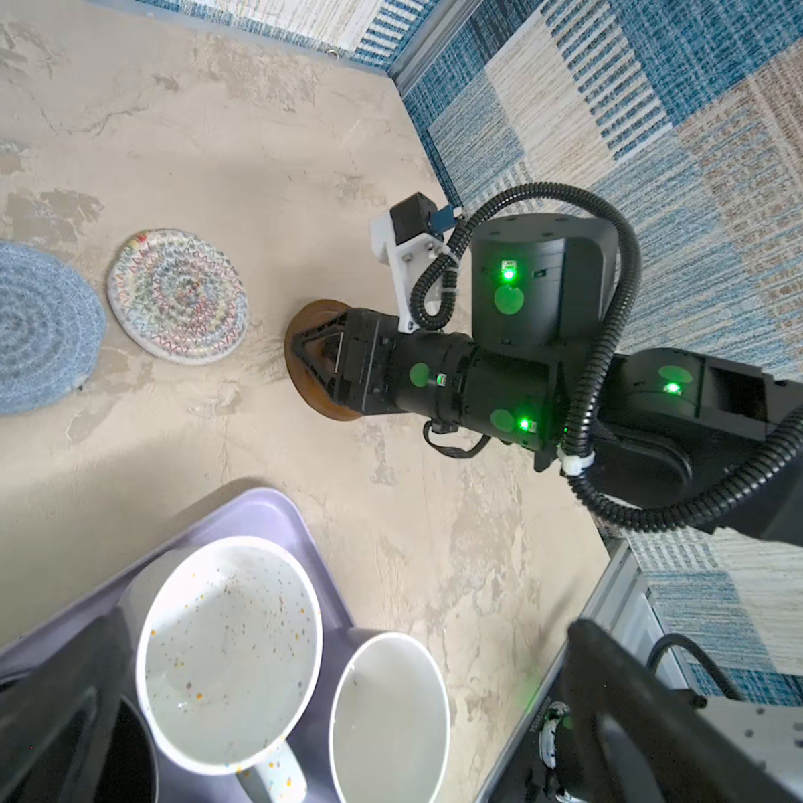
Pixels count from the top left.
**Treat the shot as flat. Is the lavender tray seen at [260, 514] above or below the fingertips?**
above

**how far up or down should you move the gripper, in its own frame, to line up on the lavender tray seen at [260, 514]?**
down 13.7 cm

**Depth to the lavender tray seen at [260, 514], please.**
32.9 cm

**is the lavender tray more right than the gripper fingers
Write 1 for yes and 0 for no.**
0

